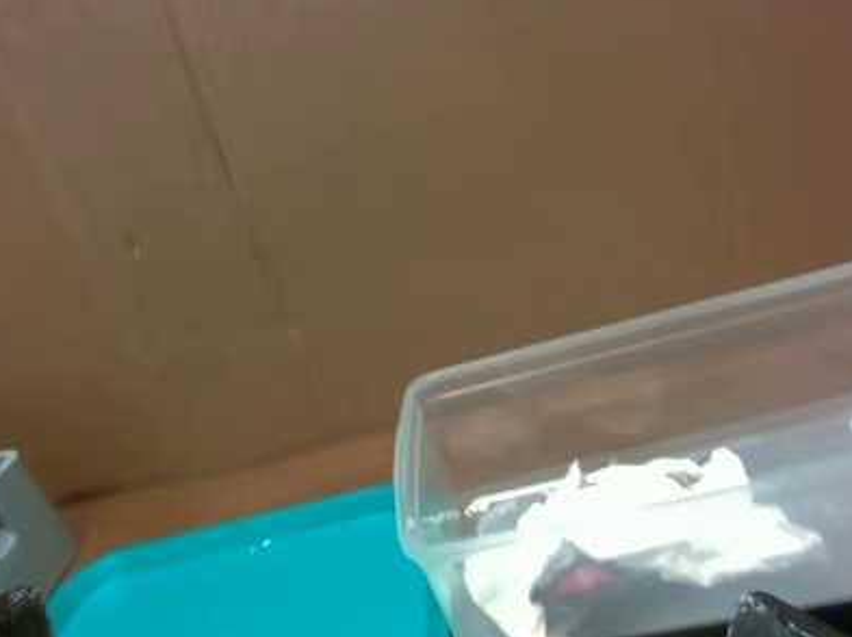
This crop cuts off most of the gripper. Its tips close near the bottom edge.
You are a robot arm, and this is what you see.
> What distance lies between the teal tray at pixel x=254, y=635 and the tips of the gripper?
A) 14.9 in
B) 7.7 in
A
